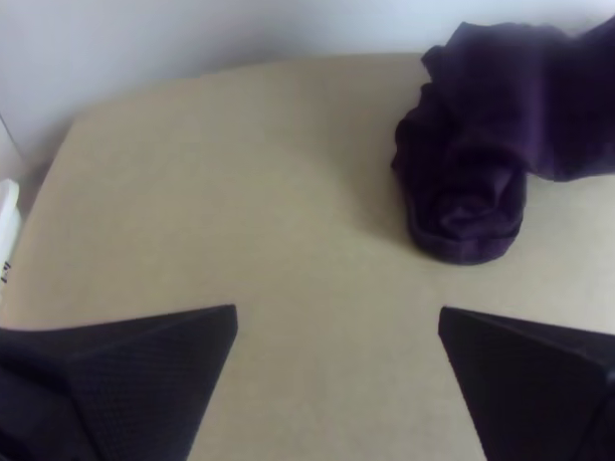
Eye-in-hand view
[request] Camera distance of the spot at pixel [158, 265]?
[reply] Approximately 27.0 centimeters.
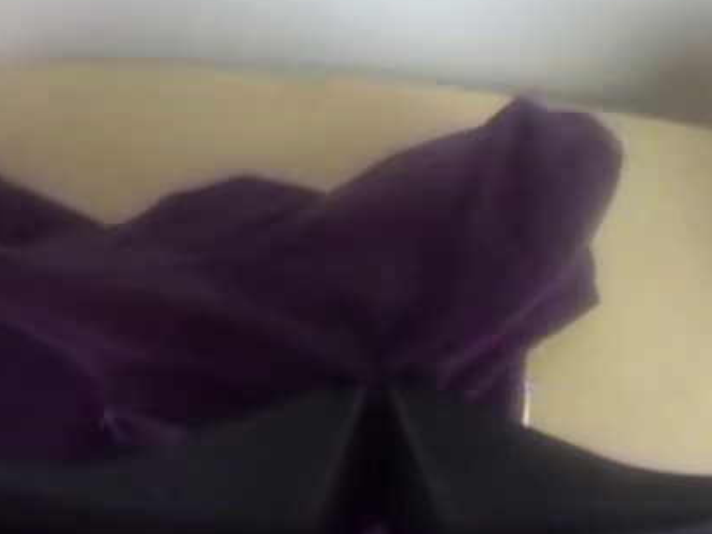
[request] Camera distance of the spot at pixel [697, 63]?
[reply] Approximately 38.8 centimeters.
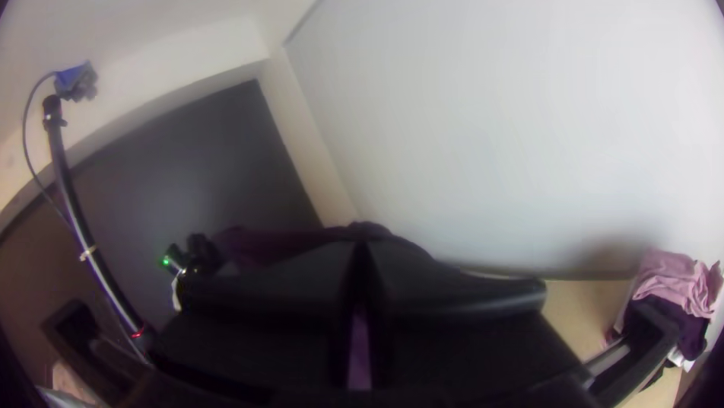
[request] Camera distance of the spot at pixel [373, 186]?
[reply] Approximately 119.2 centimeters.
